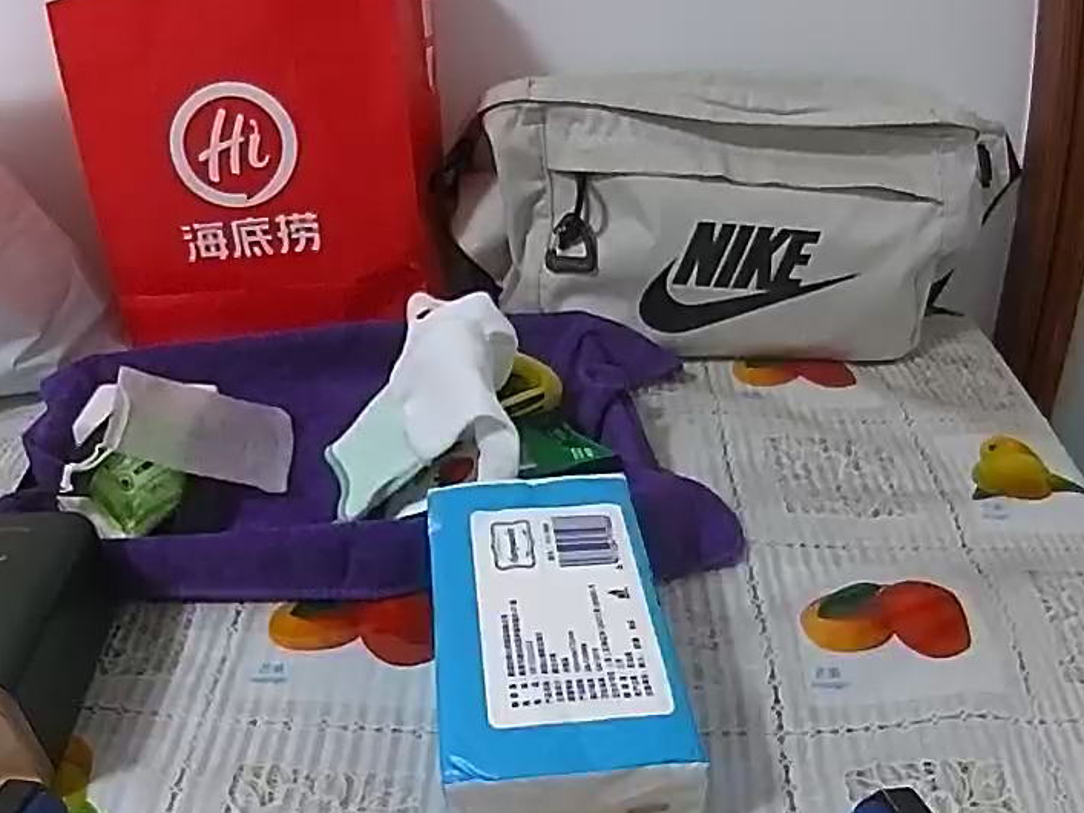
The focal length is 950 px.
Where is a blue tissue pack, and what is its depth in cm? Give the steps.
Pixel: (564, 646)
Edge pixels: (436, 676), (677, 658)
Apparent size = √((677 - 436)² + (676 - 658)²) = 242 px
True size ≈ 8.7 cm
Depth = focal length · true size / apparent size = 950 · 8.7 / 242 = 34.2 cm
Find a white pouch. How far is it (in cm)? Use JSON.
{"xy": [203, 427], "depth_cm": 52.1}
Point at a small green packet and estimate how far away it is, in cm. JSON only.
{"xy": [124, 493], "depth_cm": 47.3}
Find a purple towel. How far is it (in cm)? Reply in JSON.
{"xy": [224, 546], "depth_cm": 43.3}
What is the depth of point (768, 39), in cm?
60.8
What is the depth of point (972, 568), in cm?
43.3
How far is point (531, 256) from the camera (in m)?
0.596
